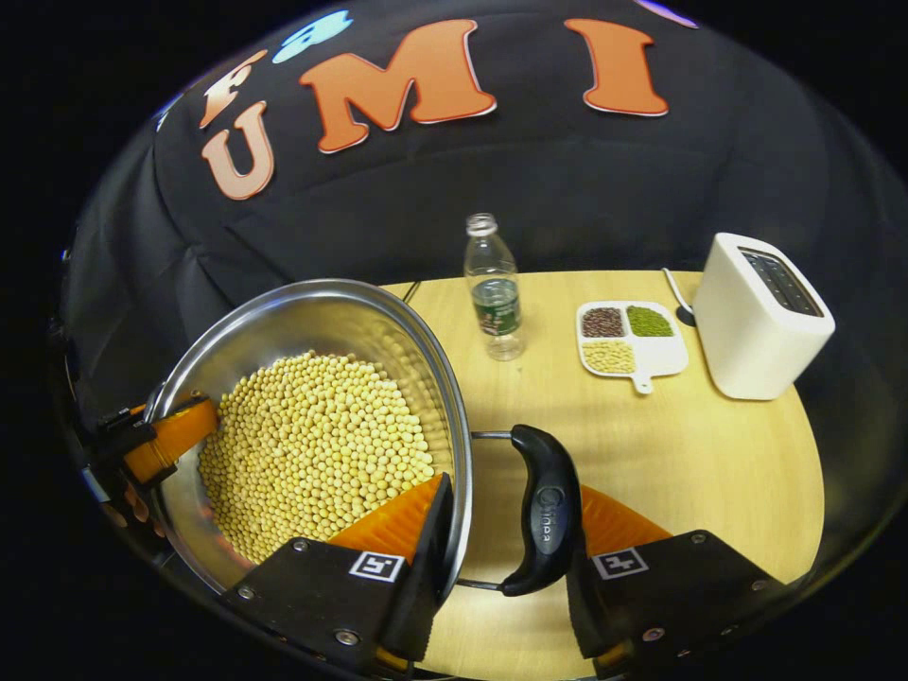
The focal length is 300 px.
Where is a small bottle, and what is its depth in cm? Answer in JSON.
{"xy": [489, 263], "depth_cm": 31.7}
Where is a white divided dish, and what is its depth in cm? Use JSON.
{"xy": [662, 356], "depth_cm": 36.5}
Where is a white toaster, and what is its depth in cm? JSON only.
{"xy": [750, 301], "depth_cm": 23.3}
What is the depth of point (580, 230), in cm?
55.1
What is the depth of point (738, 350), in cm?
26.2
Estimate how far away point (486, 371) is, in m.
0.427
